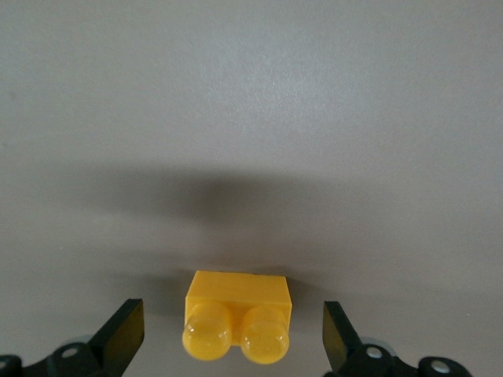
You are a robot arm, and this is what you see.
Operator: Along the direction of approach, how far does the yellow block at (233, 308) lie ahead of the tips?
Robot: 0.013 m
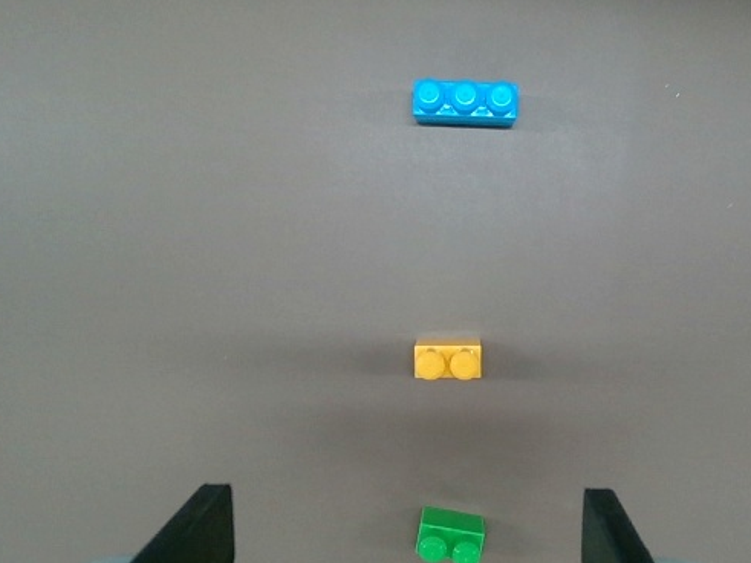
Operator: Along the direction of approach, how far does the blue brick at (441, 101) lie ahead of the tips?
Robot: 0.378 m
